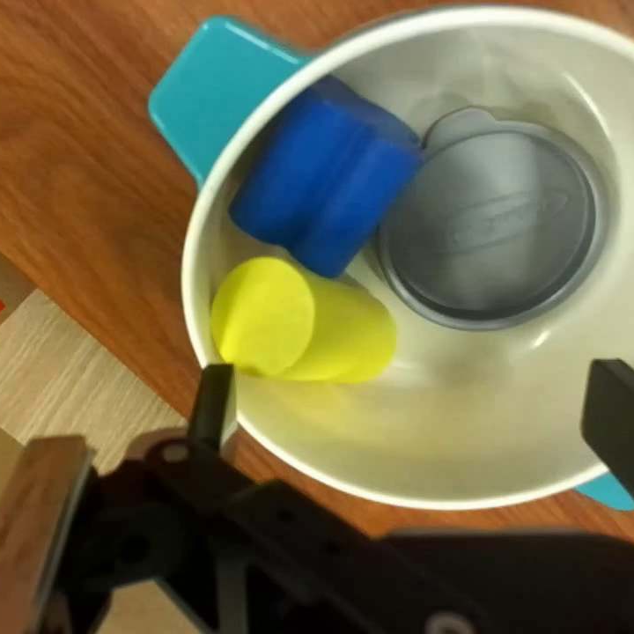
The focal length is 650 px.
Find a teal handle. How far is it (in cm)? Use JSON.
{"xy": [232, 64], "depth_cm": 13.1}
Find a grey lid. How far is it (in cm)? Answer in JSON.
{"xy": [491, 230], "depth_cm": 19.3}
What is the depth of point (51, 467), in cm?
10.7
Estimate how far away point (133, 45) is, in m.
0.19
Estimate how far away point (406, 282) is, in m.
0.20
